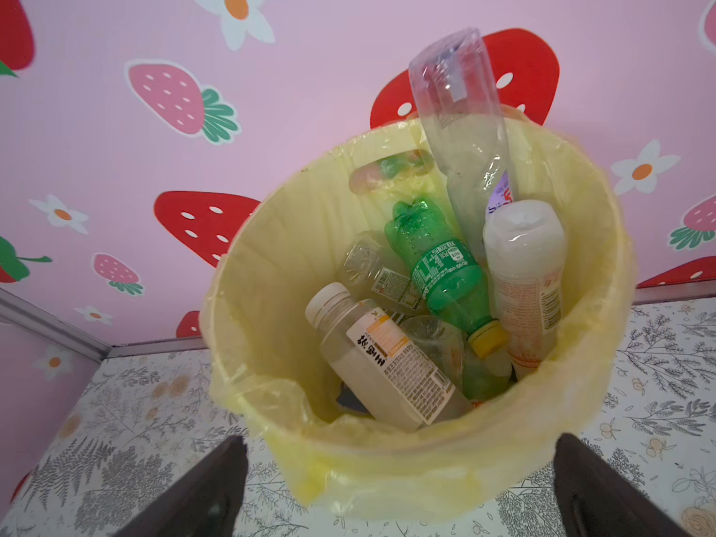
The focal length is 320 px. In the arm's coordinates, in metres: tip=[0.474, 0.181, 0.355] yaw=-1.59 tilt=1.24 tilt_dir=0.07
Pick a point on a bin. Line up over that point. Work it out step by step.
Bin: pixel (360, 468)
Where the gripper would land: (438, 505)
Error right in the image ≈ -0.026 m
Error up in the image ≈ 0.008 m
Image right, in the arm's axes = (cos(yaw), sin(yaw)) = (cos(-1.59), sin(-1.59)) = (-0.019, -1.000)
Image up, in the arm's axes = (-sin(yaw), cos(yaw)) = (1.000, -0.019)
Move = error right × image right + error up × image up = -0.026 × (-0.019, -1.000) + 0.008 × (1.000, -0.019) = (0.008, 0.026) m
New position = tip + move = (0.474, 0.181) + (0.008, 0.026) = (0.482, 0.207) m
Distance to move = √(0.008² + 0.026²) = 0.027 m
Lined up already (within 0.02 m)? 0.027 ≥ 0.02, so no
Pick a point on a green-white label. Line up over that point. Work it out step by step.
Green-white label: pixel (448, 256)
Where the gripper would land: (438, 505)
Error right in the image ≈ 0.022 m
Error up in the image ≈ 0.177 m
Image right, in the arm's axes = (cos(yaw), sin(yaw)) = (cos(-1.59), sin(-1.59)) = (-0.019, -1.000)
Image up, in the arm's axes = (-sin(yaw), cos(yaw)) = (1.000, -0.019)
Move = error right × image right + error up × image up = 0.022 × (-0.019, -1.000) + 0.177 × (1.000, -0.019) = (0.177, -0.025) m
New position = tip + move = (0.474, 0.181) + (0.177, -0.025) = (0.651, 0.156) m
Distance to move = √(0.177² + (-0.025)²) = 0.179 m
Lined up already (within 0.02 m)? 0.179 ≥ 0.02, so no
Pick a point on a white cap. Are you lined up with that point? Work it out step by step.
White cap: pixel (332, 290)
Where the gripper would land: (438, 505)
Error right in the image ≈ -0.081 m
Error up in the image ≈ 0.154 m
Image right, in the arm's axes = (cos(yaw), sin(yaw)) = (cos(-1.59), sin(-1.59)) = (-0.019, -1.000)
Image up, in the arm's axes = (-sin(yaw), cos(yaw)) = (1.000, -0.019)
Move = error right × image right + error up × image up = -0.081 × (-0.019, -1.000) + 0.154 × (1.000, -0.019) = (0.156, 0.078) m
New position = tip + move = (0.474, 0.181) + (0.156, 0.078) = (0.630, 0.259) m
Distance to move = √(0.156² + 0.078²) = 0.174 m
Lined up (within 0.02 m)? 0.174 ≥ 0.02, so no
